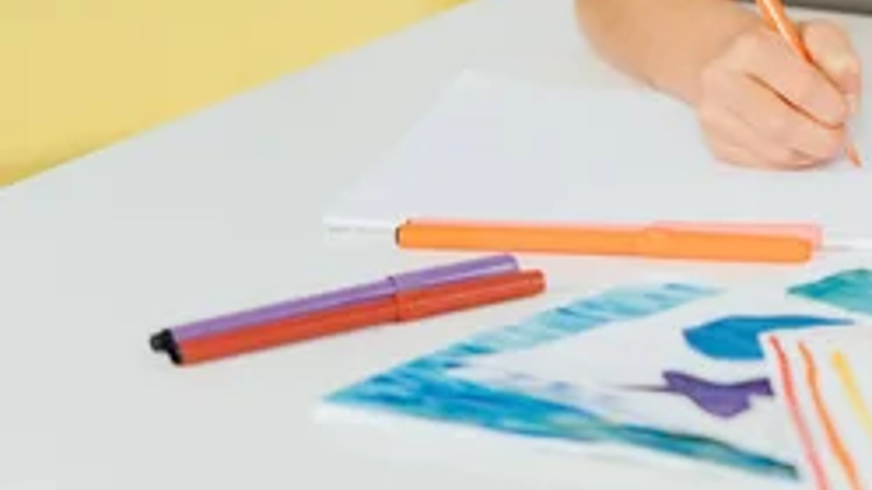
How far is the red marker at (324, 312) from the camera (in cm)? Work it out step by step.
Edges: (150, 348), (538, 272)
Actual size across the line of sight ~ 13.8 cm
Size in the image = sqrt((538 - 150)**2 + (348 - 272)**2) = 395 px
Focal length ~ 5230 px
Distance from the camera = focal length * actual size / size in the image = 5230 * 13.8 / 395 = 182.7 cm
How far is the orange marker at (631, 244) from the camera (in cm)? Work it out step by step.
Edges: (392, 233), (819, 247)
Actual size across the line of sight ~ 15.5 cm
Size in the image = sqrt((819 - 392)**2 + (247 - 233)**2) = 427 px
Distance from the camera = focal length * actual size / size in the image = 5230 * 15.5 / 427 = 189.8 cm
